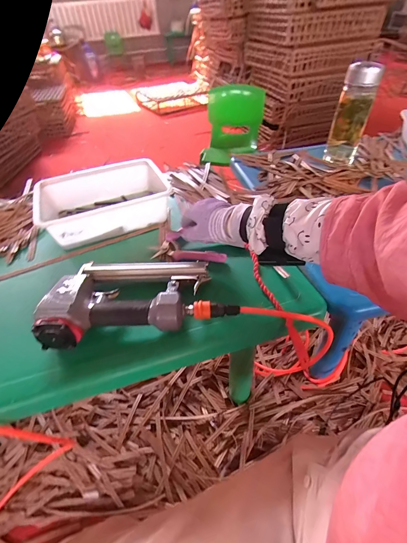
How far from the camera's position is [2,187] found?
183.1cm

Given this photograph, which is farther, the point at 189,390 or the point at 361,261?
the point at 189,390

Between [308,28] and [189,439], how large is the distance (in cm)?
200.4

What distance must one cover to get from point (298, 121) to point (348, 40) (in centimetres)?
48.3

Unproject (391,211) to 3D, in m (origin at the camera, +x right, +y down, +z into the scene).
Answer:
(0.177, -0.056, 0.259)

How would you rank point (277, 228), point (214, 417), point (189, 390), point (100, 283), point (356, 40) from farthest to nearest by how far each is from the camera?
point (356, 40) > point (189, 390) > point (214, 417) > point (100, 283) > point (277, 228)

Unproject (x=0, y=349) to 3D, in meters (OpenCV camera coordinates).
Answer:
(-0.298, 0.115, 0.404)

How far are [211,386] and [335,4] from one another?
196.0 cm

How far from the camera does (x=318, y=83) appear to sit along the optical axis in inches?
66.60

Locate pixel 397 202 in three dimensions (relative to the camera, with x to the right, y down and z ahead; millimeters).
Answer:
(184, -66, 262)

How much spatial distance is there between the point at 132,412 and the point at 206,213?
604mm

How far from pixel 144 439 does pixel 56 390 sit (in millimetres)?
446

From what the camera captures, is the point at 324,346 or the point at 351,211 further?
the point at 324,346

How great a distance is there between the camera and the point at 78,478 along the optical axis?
0.638 metres

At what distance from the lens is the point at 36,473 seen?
25.41 inches

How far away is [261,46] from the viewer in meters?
1.801

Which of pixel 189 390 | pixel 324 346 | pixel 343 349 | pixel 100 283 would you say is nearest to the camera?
pixel 100 283

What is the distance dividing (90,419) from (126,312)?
20.80 inches

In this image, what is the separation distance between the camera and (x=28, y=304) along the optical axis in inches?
18.19

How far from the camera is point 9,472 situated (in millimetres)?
671

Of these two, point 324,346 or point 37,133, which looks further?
point 37,133

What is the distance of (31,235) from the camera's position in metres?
0.596

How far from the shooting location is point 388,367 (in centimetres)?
82.9
